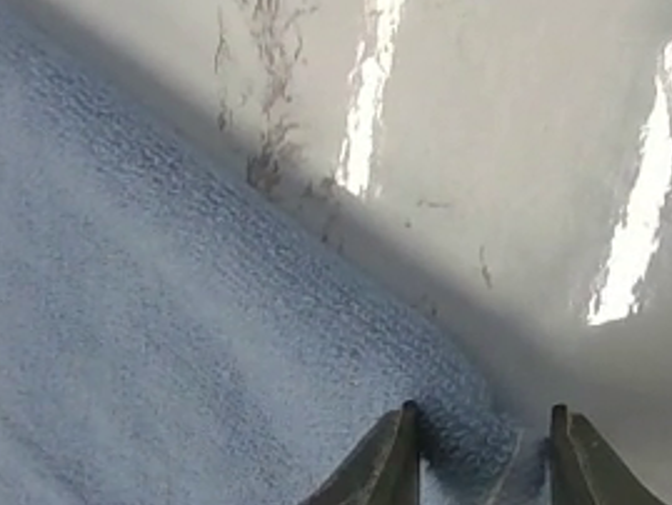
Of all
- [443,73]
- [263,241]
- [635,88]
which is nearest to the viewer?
[635,88]

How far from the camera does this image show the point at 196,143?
198mm

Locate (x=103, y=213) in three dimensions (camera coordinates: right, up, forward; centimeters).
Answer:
(-4.6, 0.7, 20.7)

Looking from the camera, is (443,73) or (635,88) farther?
(443,73)

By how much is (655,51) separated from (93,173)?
119mm

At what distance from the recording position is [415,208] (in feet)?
0.54

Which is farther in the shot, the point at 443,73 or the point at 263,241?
the point at 263,241

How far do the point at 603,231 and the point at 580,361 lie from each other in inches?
0.82

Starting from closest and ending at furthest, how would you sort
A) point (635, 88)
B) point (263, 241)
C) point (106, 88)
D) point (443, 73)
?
point (635, 88), point (443, 73), point (263, 241), point (106, 88)

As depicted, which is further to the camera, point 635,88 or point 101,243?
point 101,243

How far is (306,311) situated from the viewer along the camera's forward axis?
6.81 inches

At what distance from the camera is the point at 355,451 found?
130 millimetres

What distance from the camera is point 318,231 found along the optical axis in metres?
0.18

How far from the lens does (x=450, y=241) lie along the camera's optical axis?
0.526 ft

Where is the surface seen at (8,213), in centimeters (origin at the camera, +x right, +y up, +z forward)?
(-7.1, 0.8, 22.9)

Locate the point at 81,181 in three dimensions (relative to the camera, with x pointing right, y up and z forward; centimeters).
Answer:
(-5.0, 1.4, 20.9)

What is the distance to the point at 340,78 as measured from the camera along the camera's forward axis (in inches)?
6.72

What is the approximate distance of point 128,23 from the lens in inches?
8.11

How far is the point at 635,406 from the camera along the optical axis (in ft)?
0.47

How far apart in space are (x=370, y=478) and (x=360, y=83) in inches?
3.00

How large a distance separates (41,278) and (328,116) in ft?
0.29

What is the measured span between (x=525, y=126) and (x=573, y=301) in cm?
2.8

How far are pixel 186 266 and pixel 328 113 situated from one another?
4.2cm
